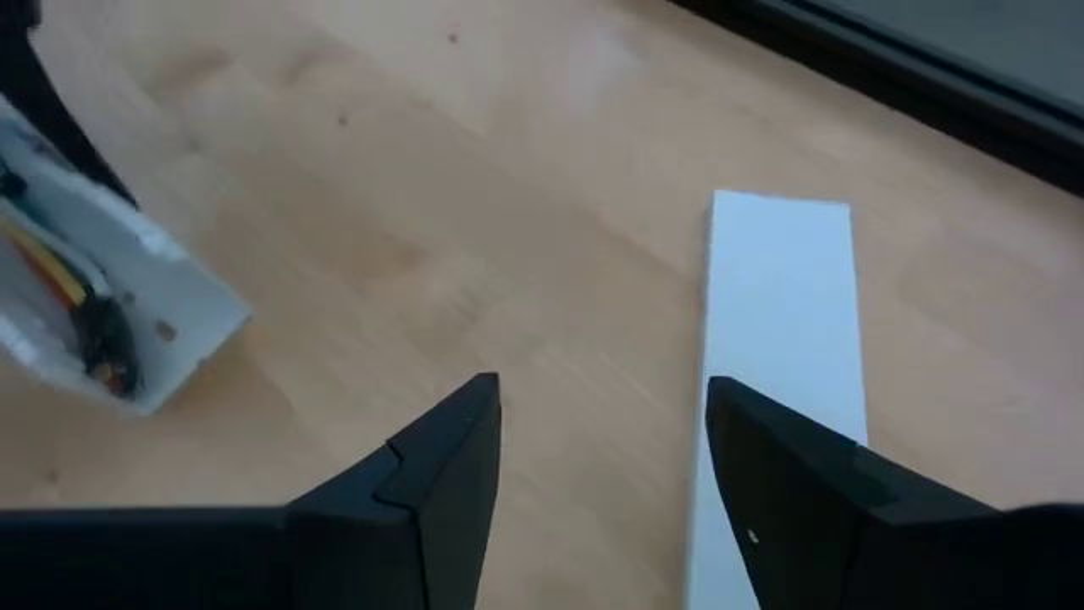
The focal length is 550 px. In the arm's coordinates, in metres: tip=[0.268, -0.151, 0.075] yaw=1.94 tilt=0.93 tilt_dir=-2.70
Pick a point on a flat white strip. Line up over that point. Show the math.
Flat white strip: pixel (779, 305)
Spot straight below the gripper: (600, 489)
Gap right in the picture ~ 0.063 m
Gap up in the picture ~ 0.056 m
Picture right, in the arm's axes = (cos(yaw), sin(yaw)) = (cos(1.94), sin(1.94)) = (-0.361, 0.933)
Picture up, in the arm's axes = (-sin(yaw), cos(yaw)) = (-0.933, -0.361)
Move = gap right * picture right + gap up * picture up = 0.063 * (-0.361, 0.933) + 0.056 * (-0.933, -0.361) = (-0.075, 0.039) m
New position = tip + move = (0.268, -0.151) + (-0.075, 0.039) = (0.193, -0.112) m
Distance to move = sqrt((-0.075)**2 + 0.039**2) = 0.085 m
Lined up to begin with (within 0.02 m)? 0.085 >= 0.02, so no
